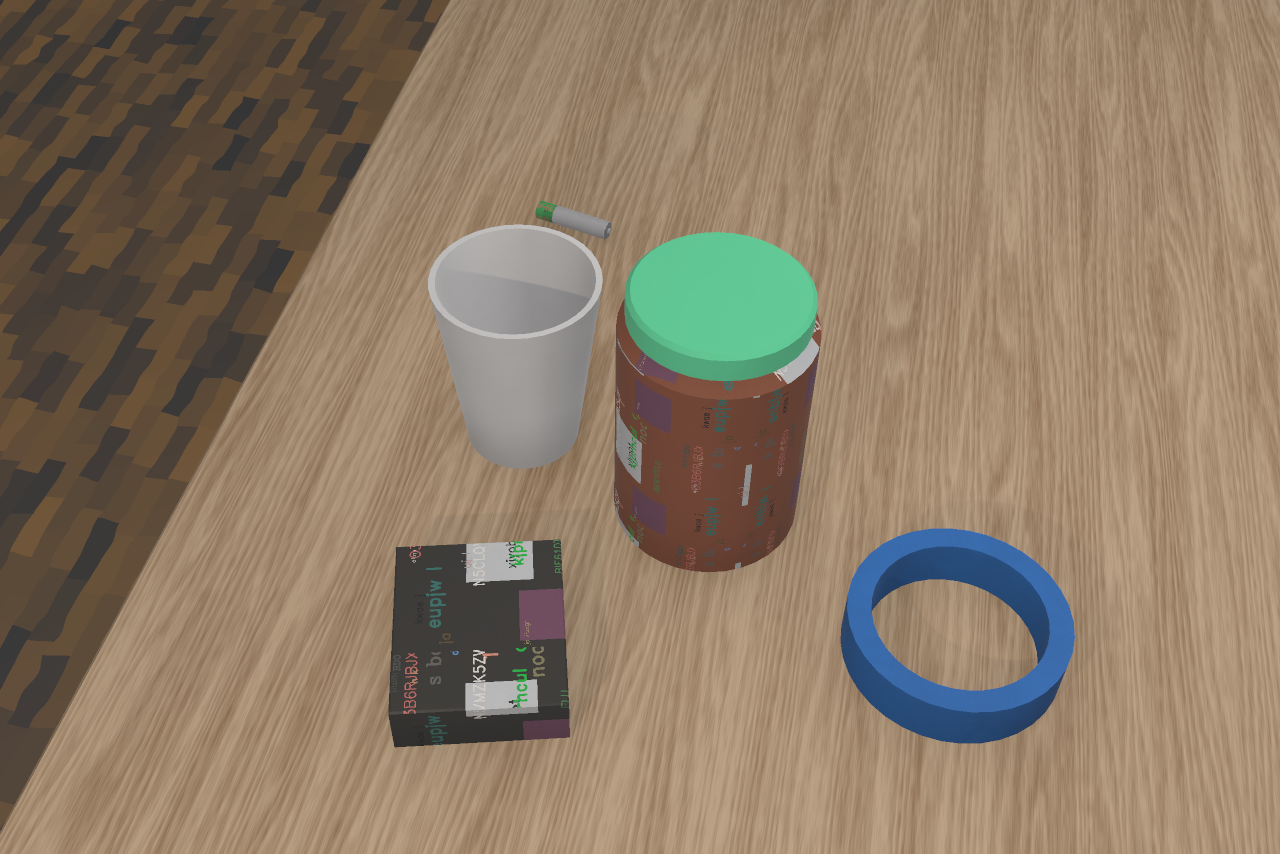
distance from the battery located at x=573, y=220 to the box located at x=478, y=644 is roughly 30.6 cm
The camera's distance to the battery located at x=573, y=220 comes out to 83.6 cm.
Out of the box located at x=478, y=644 and the spot at pixel x=425, y=322, closest to the camera is the box located at x=478, y=644.
Looking through the camera, the jar located at x=713, y=399 is about 58.7 cm away.
Measured from the camera, the farther of the spot at pixel x=1170, y=28 and the spot at pixel x=728, y=511 is the spot at pixel x=1170, y=28.
